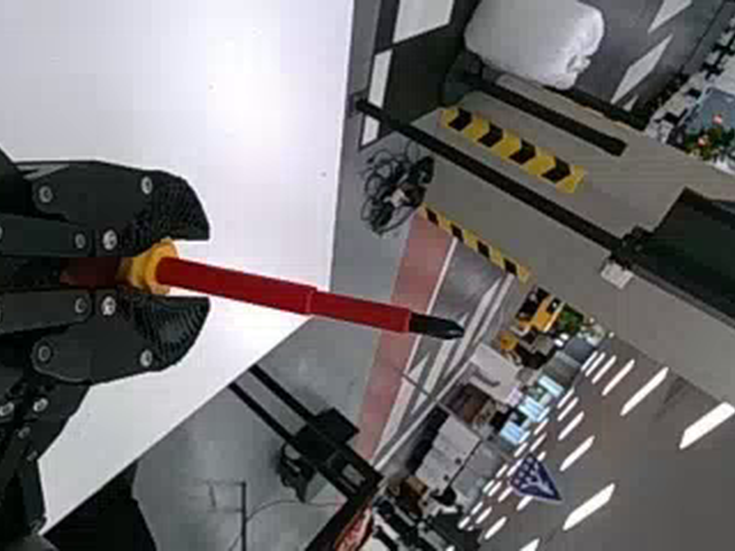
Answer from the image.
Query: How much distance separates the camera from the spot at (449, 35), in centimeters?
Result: 224.8
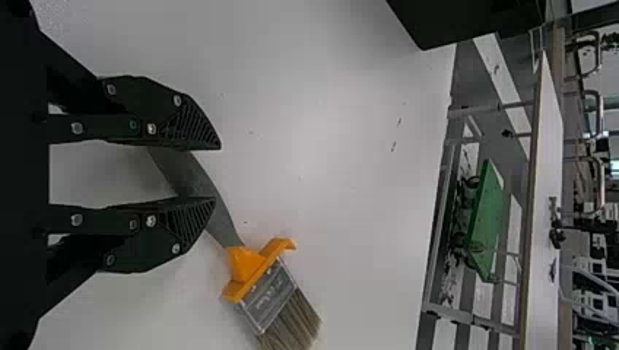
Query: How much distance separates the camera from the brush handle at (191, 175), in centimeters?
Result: 19.9
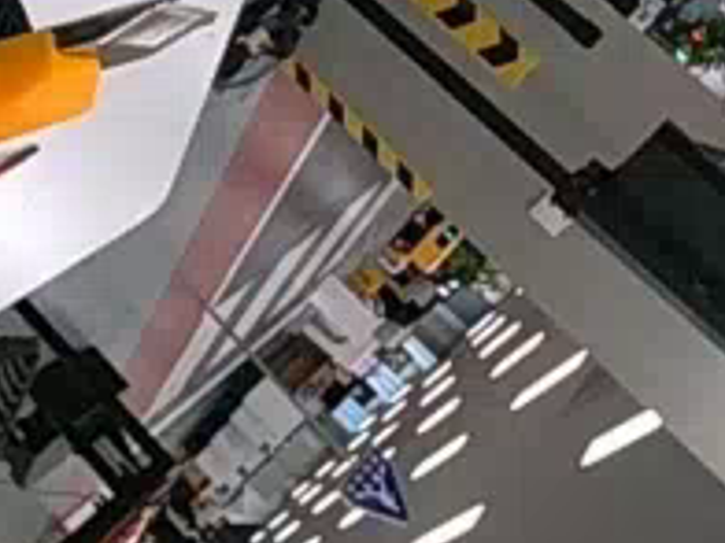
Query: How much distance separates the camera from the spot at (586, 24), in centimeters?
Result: 238.4
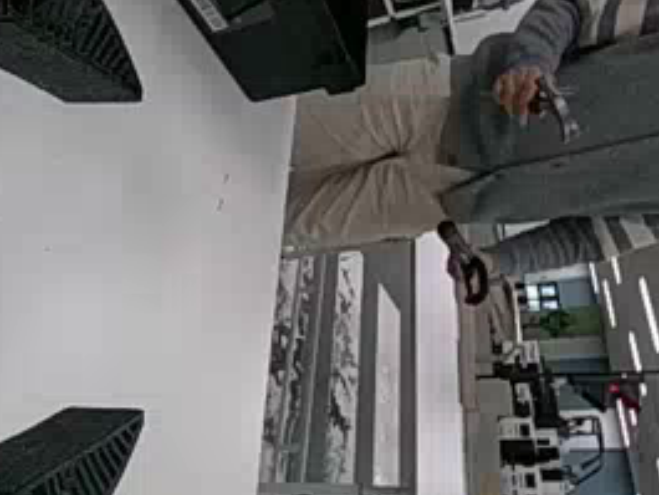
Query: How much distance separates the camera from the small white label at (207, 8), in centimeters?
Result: 56.1
